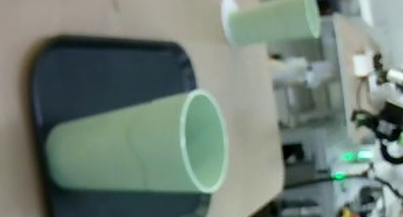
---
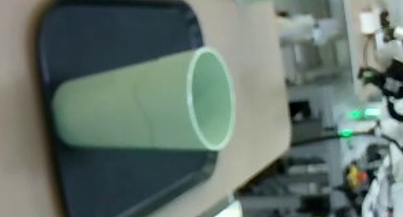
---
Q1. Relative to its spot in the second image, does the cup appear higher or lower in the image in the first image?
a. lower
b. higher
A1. a

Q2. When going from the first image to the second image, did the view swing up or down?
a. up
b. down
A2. b

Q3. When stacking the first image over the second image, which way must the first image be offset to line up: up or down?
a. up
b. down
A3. a

